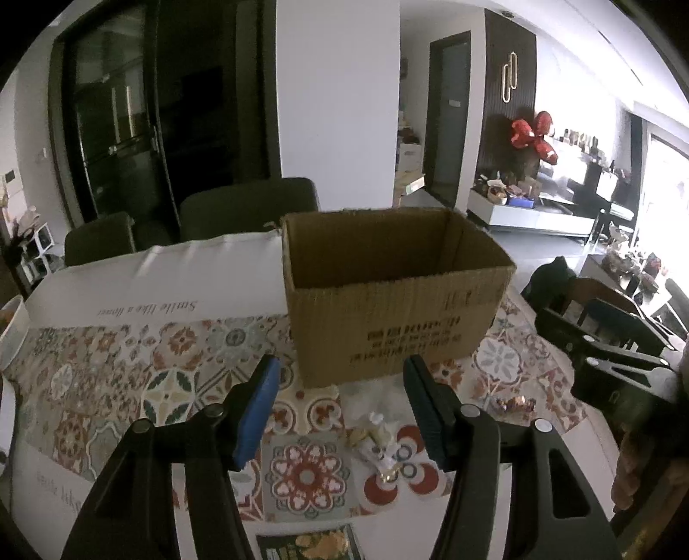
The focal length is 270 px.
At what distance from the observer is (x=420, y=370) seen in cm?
10.3

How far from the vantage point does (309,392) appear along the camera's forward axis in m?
0.293

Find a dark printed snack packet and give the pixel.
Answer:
(307, 541)

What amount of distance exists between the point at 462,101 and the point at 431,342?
9.659 feet

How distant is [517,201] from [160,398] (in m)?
2.583

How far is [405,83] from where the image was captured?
291.2cm

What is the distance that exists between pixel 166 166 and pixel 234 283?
1.295 m

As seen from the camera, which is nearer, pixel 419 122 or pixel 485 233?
pixel 485 233

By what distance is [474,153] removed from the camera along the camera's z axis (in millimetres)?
2022

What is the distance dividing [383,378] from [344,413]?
0.221 ft

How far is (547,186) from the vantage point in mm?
2093

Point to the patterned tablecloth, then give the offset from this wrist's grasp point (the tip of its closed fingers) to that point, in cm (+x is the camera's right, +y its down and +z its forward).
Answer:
[128,366], offset (-32.6, 7.8, 16.7)

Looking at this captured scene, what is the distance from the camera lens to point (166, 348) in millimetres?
333

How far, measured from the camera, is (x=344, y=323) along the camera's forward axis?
227 millimetres

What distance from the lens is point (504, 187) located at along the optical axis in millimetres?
1856

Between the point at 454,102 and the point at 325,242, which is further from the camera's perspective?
the point at 454,102

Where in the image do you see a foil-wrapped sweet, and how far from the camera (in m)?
(513,404), 0.249 m

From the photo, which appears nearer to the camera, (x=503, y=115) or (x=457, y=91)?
(x=503, y=115)

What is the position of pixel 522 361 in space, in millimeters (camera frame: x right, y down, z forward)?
(266, 100, 312)

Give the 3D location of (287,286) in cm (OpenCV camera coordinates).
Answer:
(-4.2, -0.5, 20.4)
